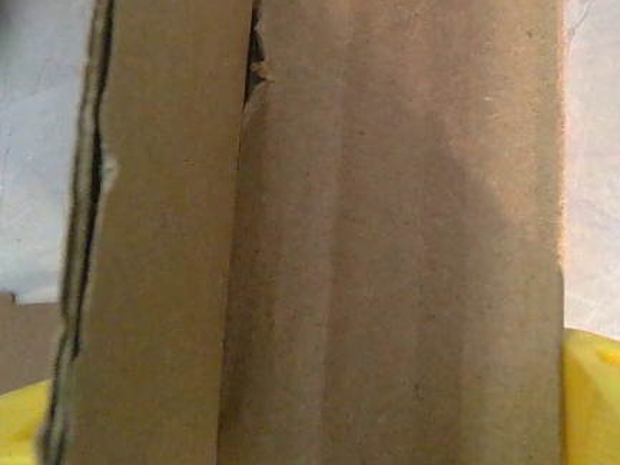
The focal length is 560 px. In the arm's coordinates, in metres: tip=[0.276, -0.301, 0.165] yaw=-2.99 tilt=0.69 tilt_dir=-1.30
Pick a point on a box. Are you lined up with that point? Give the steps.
Box: pixel (311, 298)
Going straight down, the gripper lands at: (386, 361)
Error right in the picture ≈ -0.009 m
Error up in the picture ≈ 0.012 m
Picture right, in the arm's axes = (cos(yaw), sin(yaw)) = (cos(-2.99), sin(-2.99)) = (-0.989, -0.151)
Picture up, in the arm's axes = (-sin(yaw), cos(yaw)) = (0.151, -0.989)
Move = error right × picture right + error up × picture up = -0.009 × (-0.989, -0.151) + 0.012 × (0.151, -0.989) = (0.011, -0.011) m
New position = tip + move = (0.276, -0.301) + (0.011, -0.011) = (0.287, -0.312) m
Distance to move = √(0.011² + (-0.011)²) = 0.016 m
Lined up (within 0.02 m)? 0.016 < 0.02, so yes
